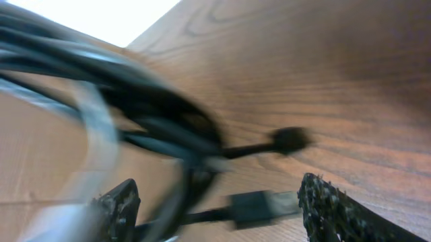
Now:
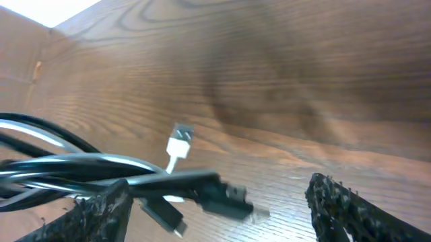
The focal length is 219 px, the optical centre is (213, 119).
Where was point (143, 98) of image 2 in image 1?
[219, 109]
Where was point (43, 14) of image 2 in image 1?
[117, 35]
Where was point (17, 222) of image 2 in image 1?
hidden
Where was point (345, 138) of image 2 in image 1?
out of view
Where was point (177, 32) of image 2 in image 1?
[256, 27]
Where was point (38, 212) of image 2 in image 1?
hidden
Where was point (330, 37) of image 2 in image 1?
out of view
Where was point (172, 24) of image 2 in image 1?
[248, 19]
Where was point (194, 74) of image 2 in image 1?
[287, 75]
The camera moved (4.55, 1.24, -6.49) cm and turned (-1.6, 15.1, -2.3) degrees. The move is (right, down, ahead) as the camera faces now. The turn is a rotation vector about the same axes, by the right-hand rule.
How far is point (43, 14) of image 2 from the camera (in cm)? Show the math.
Match in image 1: (117, 35)
Lens distortion: small
Without the rotation = (117, 35) rotated by (1.6, -15.1, 2.3) degrees = (40, 7)
Disparity in y = 7 - 14 = -7 px, too small to triangulate
Estimated depth ~ 72.4 cm
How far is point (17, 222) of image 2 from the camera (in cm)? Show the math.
Match in image 1: hidden, so can't triangulate
Estimated depth ~ 61.2 cm
